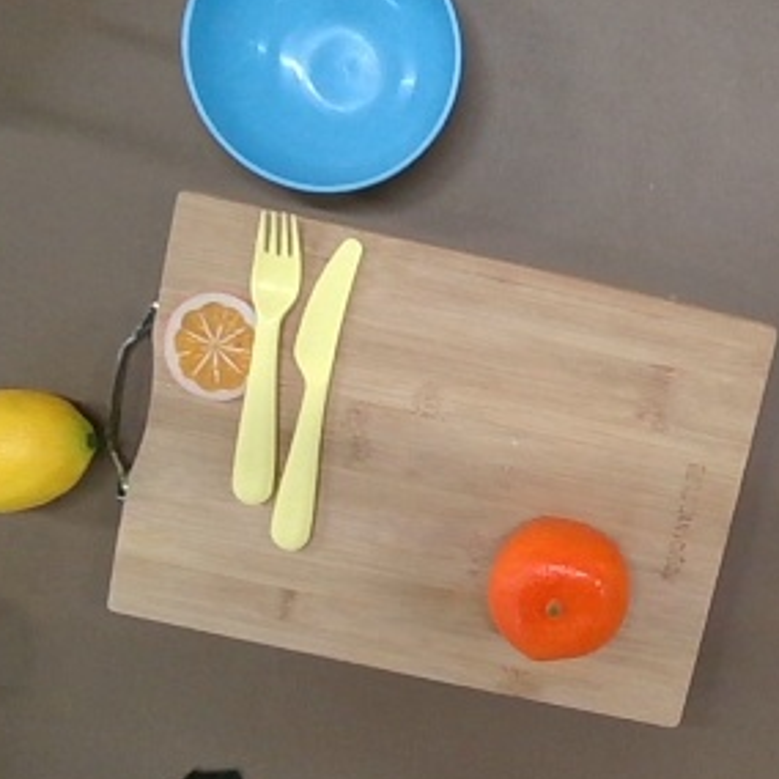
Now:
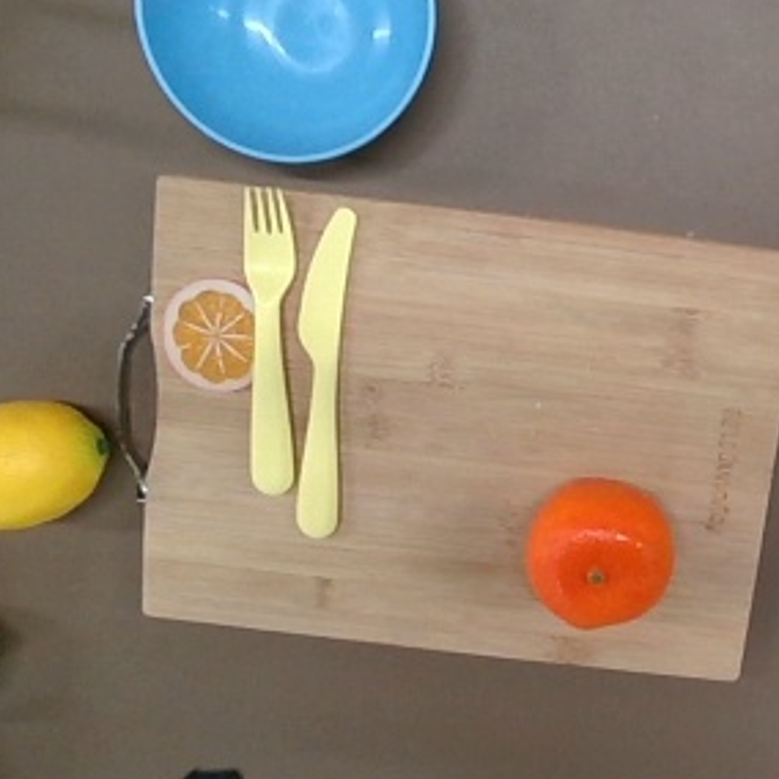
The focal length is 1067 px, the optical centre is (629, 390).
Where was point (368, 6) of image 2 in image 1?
[398, 57]
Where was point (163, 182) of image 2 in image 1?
[183, 197]
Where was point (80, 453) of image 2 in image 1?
[70, 445]
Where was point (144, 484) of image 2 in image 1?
[125, 481]
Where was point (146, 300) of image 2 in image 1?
[152, 306]
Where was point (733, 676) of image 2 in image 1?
[674, 722]
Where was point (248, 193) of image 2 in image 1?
[263, 215]
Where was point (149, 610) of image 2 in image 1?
[113, 605]
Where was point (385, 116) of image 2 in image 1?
[401, 158]
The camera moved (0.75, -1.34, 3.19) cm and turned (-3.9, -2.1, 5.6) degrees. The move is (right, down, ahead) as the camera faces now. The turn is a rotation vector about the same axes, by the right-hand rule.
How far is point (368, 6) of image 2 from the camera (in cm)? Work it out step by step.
Match in image 1: (398, 57)
Lens distortion: small
Corrected for the turn = (398, 57) rotated by (3.9, 2.1, -5.6) degrees = (398, 1)
Disparity in x = 398 - 368 = 30 px
Pixels from centre = 398 - 629 = -231 px
Depth = (focal length * move right - pixels from centre * move ahead) / disparity = (1067 * 0.75 - (-231) * 3.19) / 30 = (800.25 - (-736.89)) / 30 = 1537.14 / 30 = 51.2 cm
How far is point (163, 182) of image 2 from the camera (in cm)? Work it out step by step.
Match in image 1: (183, 197)
Lens distortion: small
Corrected for the turn = (183, 197) rotated by (3.9, 2.1, -5.6) degrees = (203, 167)
Disparity in x = 203 - 163 = 40 px
Pixels from centre = 203 - 629 = -426 px
Depth = (focal length * move right - pixels from centre * move ahead) / disparity = (1067 * 0.75 - (-426) * 3.19) / 40 = (800.25 - (-1358.94)) / 40 = 2159.19 / 40 = 54.0 cm
